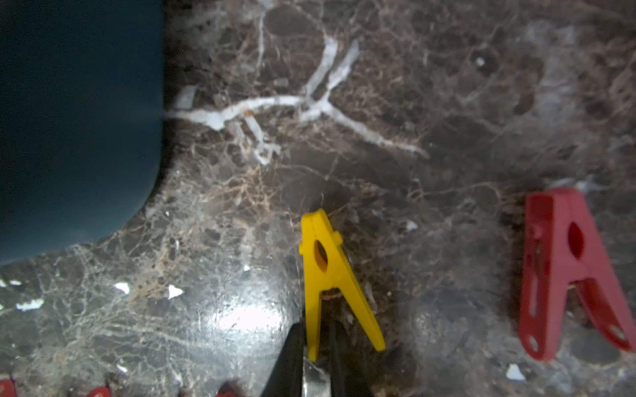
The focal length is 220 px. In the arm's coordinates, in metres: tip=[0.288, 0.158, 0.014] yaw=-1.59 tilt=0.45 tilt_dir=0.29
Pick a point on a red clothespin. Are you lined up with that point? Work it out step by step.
Red clothespin: pixel (564, 268)
Spot straight below the gripper: (316, 331)
Gap right in the image ≈ 0.084 m
Gap up in the image ≈ 0.033 m
Image right, in the arm's axes = (cos(yaw), sin(yaw)) = (cos(-1.59), sin(-1.59)) = (-0.019, -1.000)
Image up, in the arm's axes = (-sin(yaw), cos(yaw)) = (1.000, -0.019)
Move = gap right * image right + gap up * image up = 0.084 * (-0.019, -1.000) + 0.033 * (1.000, -0.019) = (0.031, -0.085) m
New position = tip + move = (0.288, 0.158) + (0.031, -0.085) = (0.319, 0.073) m
Distance to move = sqrt(0.031^2 + (-0.085)^2) = 0.090 m
Lined up (within 0.02 m)? 0.090 >= 0.02, so no
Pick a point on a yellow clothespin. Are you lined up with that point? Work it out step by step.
Yellow clothespin: pixel (327, 271)
Spot straight below the gripper: (316, 331)
Gap right in the image ≈ 0.005 m
Gap up in the image ≈ 0.028 m
Image right, in the arm's axes = (cos(yaw), sin(yaw)) = (cos(-1.59), sin(-1.59)) = (-0.019, -1.000)
Image up, in the arm's axes = (-sin(yaw), cos(yaw)) = (1.000, -0.019)
Move = gap right * image right + gap up * image up = 0.005 * (-0.019, -1.000) + 0.028 * (1.000, -0.019) = (0.028, -0.006) m
New position = tip + move = (0.288, 0.158) + (0.028, -0.006) = (0.316, 0.152) m
Distance to move = sqrt(0.028^2 + (-0.006)^2) = 0.029 m
Lined up (within 0.02 m)? 0.029 >= 0.02, so no
